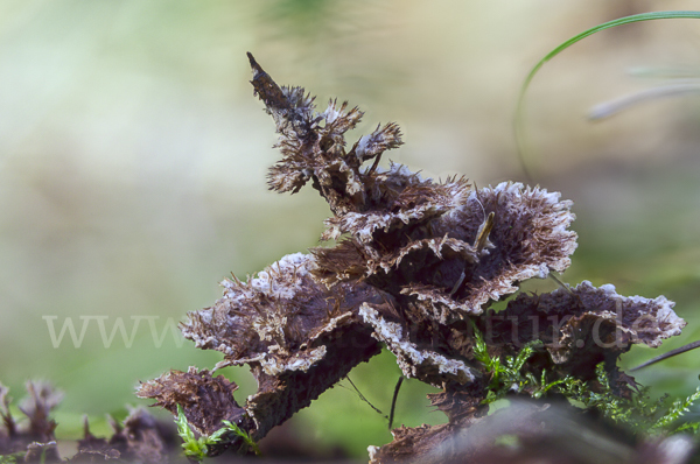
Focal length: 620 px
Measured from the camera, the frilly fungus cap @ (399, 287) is 0.072 meters away.
